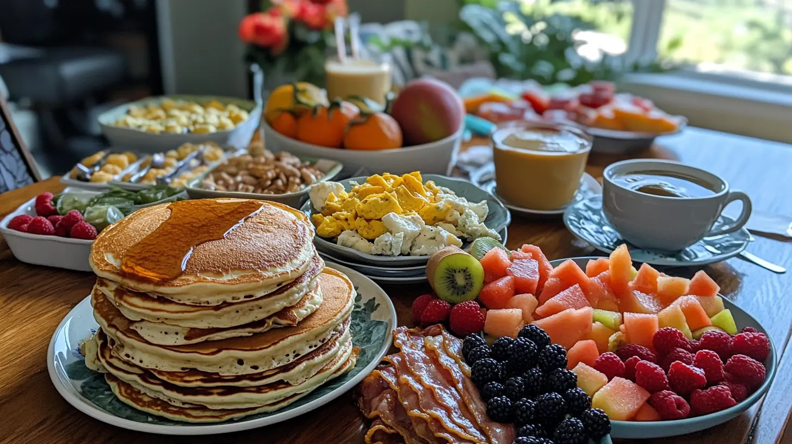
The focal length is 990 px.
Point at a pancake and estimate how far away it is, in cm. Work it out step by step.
Pixel: (244, 346)
Edge pixels: (118, 353), (346, 320)
Size in the image = √((346 - 118)² + (353 - 320)²) = 230 px
Real size ≈ 17.9 cm
Distance = focal length × real size / size in the image = 990 × 17.9 / 230 = 77.0 cm
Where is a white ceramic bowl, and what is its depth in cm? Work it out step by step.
Pixel: (375, 159)
Edge pixels: (266, 145), (455, 159)
Size in the image = √((455 - 266)² + (159 - 145)²) = 190 px
Real size ≈ 22.3 cm
Distance = focal length × real size / size in the image = 990 × 22.3 / 190 = 116.2 cm
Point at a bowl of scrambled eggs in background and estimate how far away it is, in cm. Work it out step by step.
Pixel: (400, 216)
Edge pixels: (311, 220), (508, 213)
Size in the image = √((508 - 311)² + (220 - 213)²) = 197 px
Real size ≈ 19.2 cm
Distance = focal length × real size / size in the image = 990 × 19.2 / 197 = 96.5 cm
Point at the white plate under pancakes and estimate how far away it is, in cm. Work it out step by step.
Pixel: (128, 417)
Edge pixels: (56, 388), (389, 346)
Size in the image = √((389 - 56)² + (388 - 346)²) = 336 px
Real size ≈ 26.9 cm
Distance = focal length × real size / size in the image = 990 × 26.9 / 336 = 79.3 cm
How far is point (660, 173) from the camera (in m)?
1.042
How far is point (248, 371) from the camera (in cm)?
76.1
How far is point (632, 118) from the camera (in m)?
1.382
